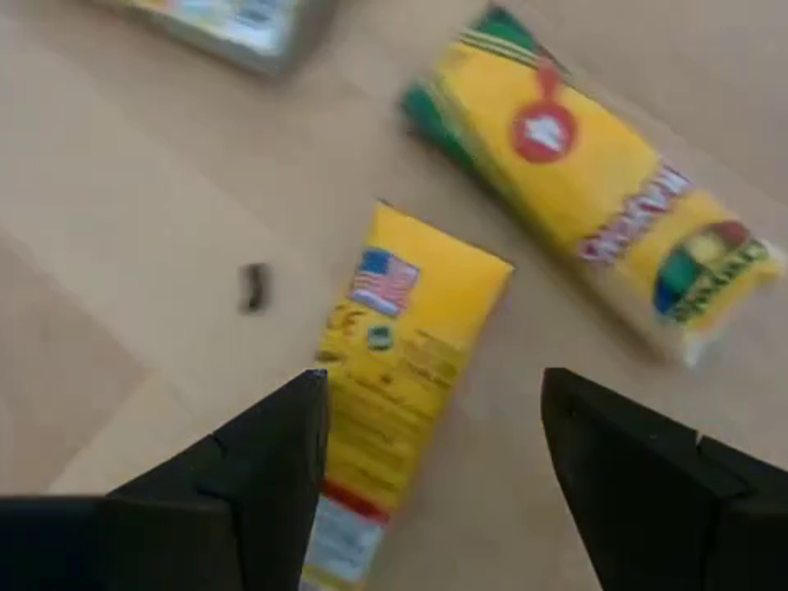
the yellow crayon pack at (670, 260) size along longest axis: 3 inches.
the yellow crayon pack at (670, 260) depth from viewpoint: 4 inches.
